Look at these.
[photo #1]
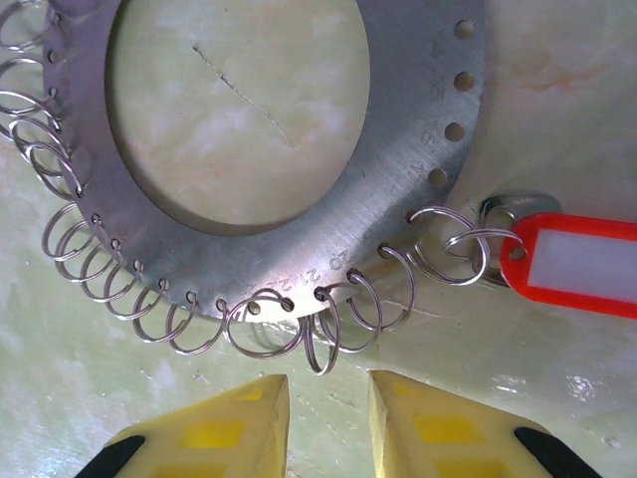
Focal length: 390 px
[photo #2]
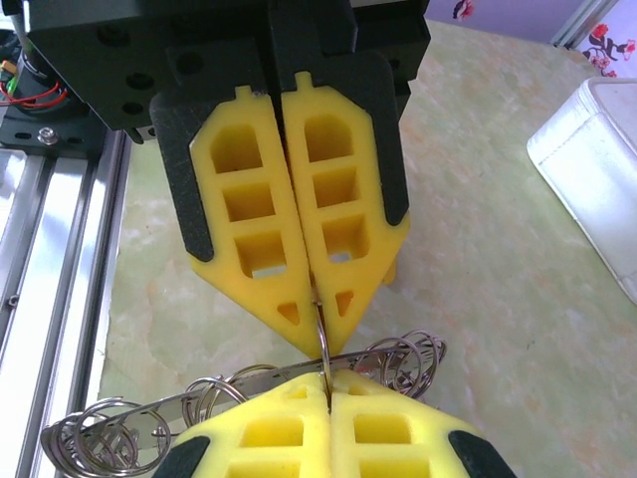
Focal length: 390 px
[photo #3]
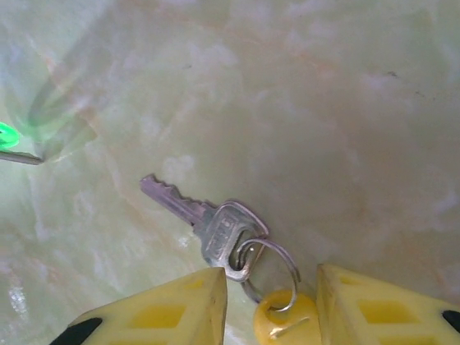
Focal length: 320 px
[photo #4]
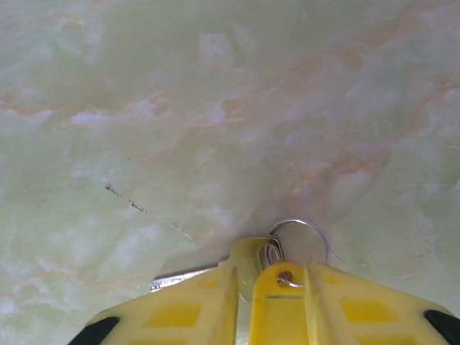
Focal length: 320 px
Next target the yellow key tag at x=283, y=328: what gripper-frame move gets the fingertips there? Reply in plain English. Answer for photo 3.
The yellow key tag at x=283, y=328 is 4 millimeters right, 17 millimeters down and 2 millimeters back.

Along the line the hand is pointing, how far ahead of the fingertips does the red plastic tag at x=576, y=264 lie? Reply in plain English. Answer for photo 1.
That'd be 14 millimeters.

